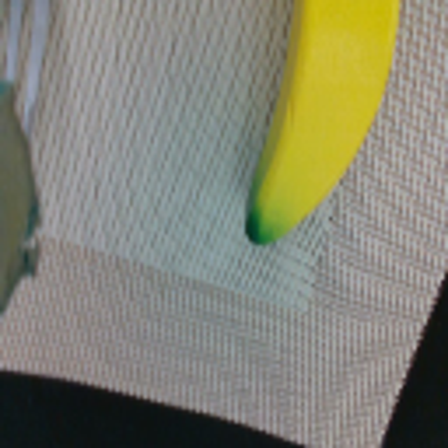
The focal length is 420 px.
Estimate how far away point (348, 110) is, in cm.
9.5
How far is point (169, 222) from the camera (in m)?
0.13
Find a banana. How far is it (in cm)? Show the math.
Location: (327, 106)
Opposite edges: (276, 110), (365, 131)
Size in the image = sqrt((365 - 276)^2 + (131 - 110)^2) = 91 px
Physical size ≈ 2.0 cm
Distance from the camera = focal length * physical size / size in the image = 420 * 2.0 / 91 = 9.2 cm
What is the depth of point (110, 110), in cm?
12.1
